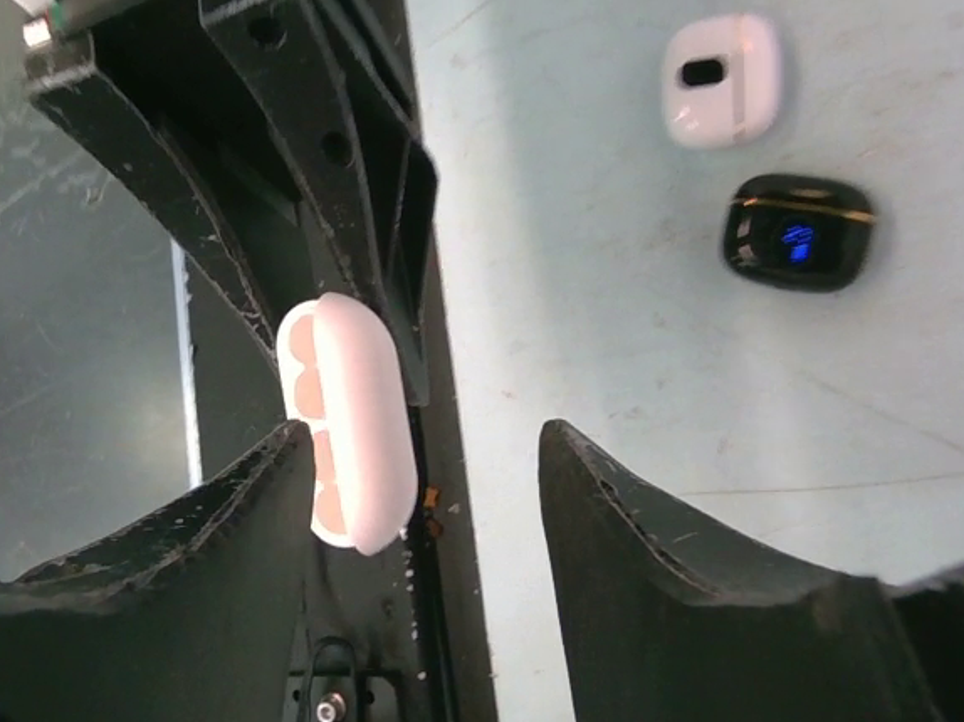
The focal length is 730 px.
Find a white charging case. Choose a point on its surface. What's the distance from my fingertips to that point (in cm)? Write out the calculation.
Where the fingertips would meet: pixel (423, 437), depth ≈ 14.9 cm
White charging case: pixel (726, 51), depth ≈ 28.8 cm
Ahead = object depth - fingertip depth = 28.8 - 14.9 = 13.9 cm
Right of the fingertips ≈ 12.1 cm
Down from the fingertips ≈ -13.8 cm
Straight-line distance = √(ahead² + right² + down²) = √(13.9² + 12.1² + (-13.8)²) = 23.0 cm
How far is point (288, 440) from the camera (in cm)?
13.1
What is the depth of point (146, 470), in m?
0.415
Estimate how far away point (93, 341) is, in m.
0.439
